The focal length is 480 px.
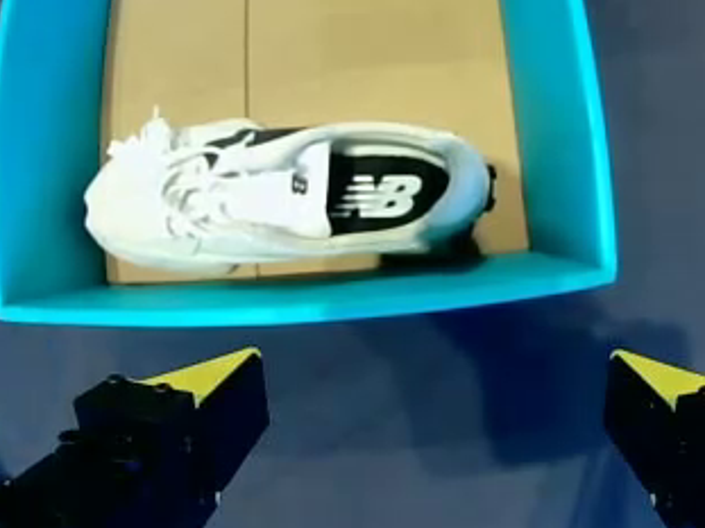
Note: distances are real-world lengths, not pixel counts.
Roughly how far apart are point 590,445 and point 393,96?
340mm

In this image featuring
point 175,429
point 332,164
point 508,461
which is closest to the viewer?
point 175,429

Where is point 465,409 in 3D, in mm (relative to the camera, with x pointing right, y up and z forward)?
(87, -119, 367)

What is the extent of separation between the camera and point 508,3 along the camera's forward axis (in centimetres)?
30.6

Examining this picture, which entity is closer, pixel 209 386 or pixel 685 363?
pixel 209 386

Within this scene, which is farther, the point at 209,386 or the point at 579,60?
the point at 579,60

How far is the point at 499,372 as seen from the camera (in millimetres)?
362

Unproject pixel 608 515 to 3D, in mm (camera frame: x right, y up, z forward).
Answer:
(227, -255, 366)

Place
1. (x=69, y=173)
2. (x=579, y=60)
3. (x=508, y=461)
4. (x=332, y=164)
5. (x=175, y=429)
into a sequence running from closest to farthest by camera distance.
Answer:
(x=175, y=429) < (x=579, y=60) < (x=332, y=164) < (x=69, y=173) < (x=508, y=461)

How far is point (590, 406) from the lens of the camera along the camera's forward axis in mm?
357

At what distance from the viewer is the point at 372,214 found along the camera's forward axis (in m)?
0.311

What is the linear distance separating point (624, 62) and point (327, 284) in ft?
0.997

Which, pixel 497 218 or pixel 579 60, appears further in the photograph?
pixel 497 218

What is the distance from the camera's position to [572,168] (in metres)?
0.239

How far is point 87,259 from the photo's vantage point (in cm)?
36.0

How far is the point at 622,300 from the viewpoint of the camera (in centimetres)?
34.6

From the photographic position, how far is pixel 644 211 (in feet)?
1.110

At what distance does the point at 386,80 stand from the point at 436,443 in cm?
29.4

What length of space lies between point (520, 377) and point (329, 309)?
0.208 metres

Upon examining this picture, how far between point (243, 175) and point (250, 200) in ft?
0.055

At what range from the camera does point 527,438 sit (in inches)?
14.37

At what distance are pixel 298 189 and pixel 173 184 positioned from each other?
86 millimetres

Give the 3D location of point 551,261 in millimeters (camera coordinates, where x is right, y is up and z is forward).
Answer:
(118, -1, 267)
